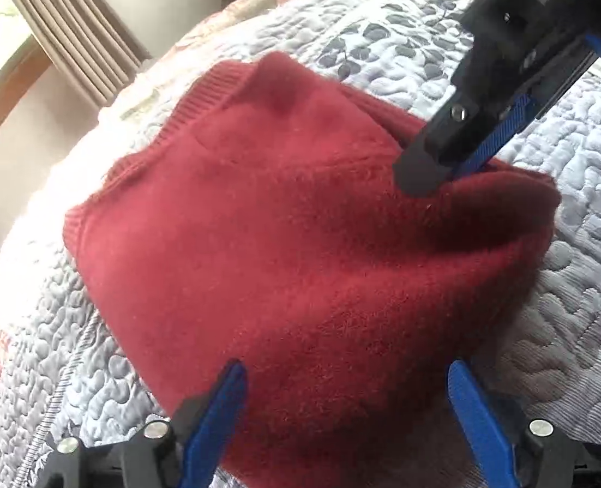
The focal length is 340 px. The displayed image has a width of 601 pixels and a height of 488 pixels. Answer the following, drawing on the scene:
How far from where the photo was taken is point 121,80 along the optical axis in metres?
1.267

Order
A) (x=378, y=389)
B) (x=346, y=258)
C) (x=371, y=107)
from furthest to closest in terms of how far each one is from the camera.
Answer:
(x=371, y=107) → (x=346, y=258) → (x=378, y=389)

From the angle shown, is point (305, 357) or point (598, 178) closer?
point (305, 357)

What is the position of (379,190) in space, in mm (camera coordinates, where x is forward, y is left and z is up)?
(156, -37, 26)

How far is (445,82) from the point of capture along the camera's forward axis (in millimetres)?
234

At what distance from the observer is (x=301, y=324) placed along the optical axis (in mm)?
146

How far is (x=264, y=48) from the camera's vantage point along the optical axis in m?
0.299

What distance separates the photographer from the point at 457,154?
11.4 cm

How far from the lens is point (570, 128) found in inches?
7.57

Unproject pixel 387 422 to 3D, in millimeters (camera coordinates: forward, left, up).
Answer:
(132, -38, -81)

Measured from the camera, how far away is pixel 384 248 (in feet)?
0.503

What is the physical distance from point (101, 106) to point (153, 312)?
154.0 cm

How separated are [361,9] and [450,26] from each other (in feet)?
0.306

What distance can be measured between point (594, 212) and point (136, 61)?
170.4 cm

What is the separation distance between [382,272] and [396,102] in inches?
6.04

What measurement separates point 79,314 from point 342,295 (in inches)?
10.73

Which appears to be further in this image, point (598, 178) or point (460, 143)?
point (598, 178)

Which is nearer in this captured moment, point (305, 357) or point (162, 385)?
point (305, 357)

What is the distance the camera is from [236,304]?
0.163 meters

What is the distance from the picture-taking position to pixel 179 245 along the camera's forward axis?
188mm

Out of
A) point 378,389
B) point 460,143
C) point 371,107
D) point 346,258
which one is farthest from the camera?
point 371,107

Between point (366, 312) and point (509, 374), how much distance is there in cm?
9.3

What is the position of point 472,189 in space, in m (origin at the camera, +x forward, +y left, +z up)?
(0.142, -0.081, 0.027)
